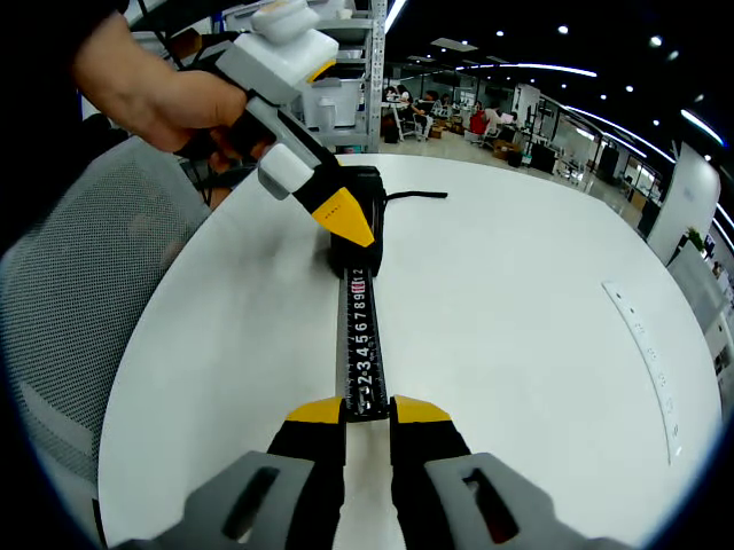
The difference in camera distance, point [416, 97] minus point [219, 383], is 3590 mm.
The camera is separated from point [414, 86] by 3866 mm.
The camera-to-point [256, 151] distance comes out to 136 mm.
